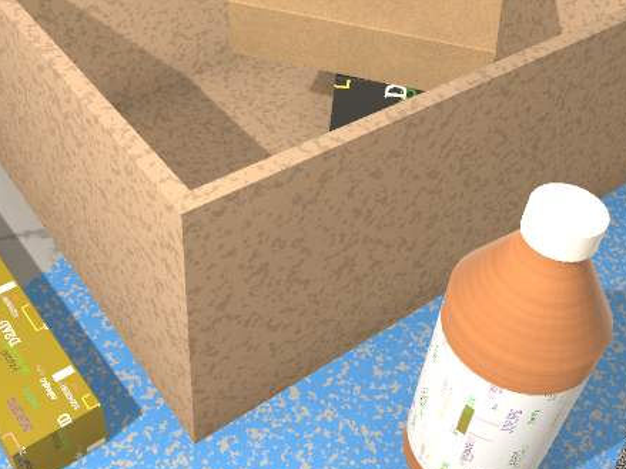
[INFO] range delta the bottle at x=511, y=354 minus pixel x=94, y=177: -57 millimetres
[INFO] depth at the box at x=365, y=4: 453 millimetres
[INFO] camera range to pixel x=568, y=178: 507 millimetres
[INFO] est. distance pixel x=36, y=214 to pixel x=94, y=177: 173 millimetres
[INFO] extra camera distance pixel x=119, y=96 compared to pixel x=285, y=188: 285 millimetres
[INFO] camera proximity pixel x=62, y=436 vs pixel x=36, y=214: Pixel x=62, y=436
